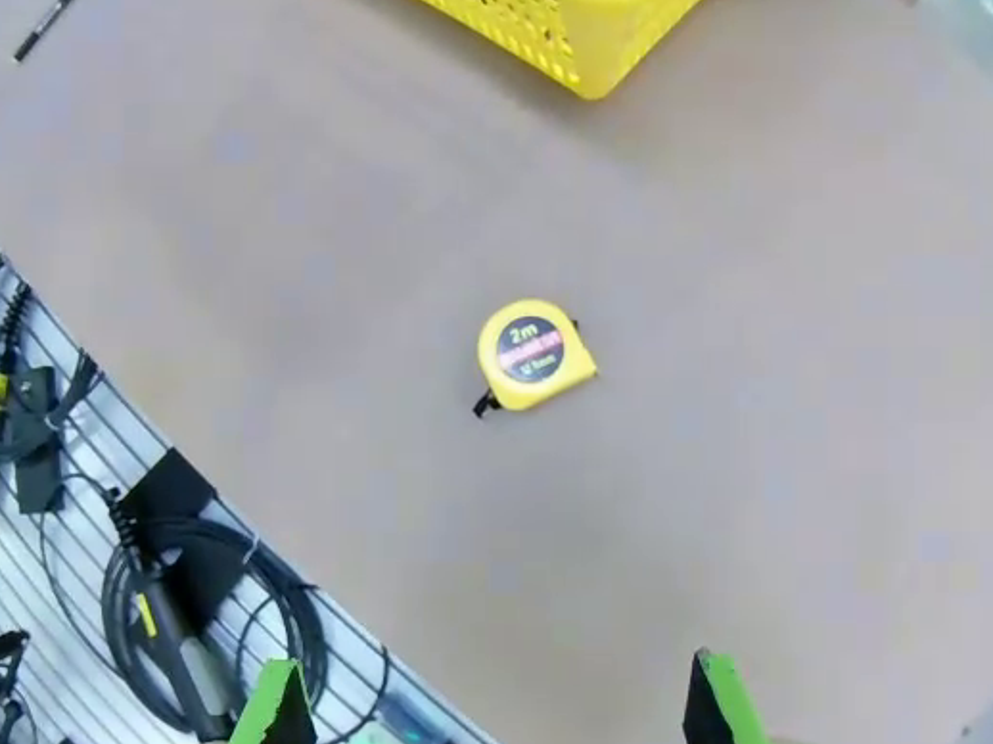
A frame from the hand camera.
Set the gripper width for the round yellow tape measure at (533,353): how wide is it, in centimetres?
5.9 cm
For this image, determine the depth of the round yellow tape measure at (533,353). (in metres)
0.391 m
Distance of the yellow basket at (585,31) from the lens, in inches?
11.4 in
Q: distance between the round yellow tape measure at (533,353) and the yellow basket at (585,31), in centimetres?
17.9 cm
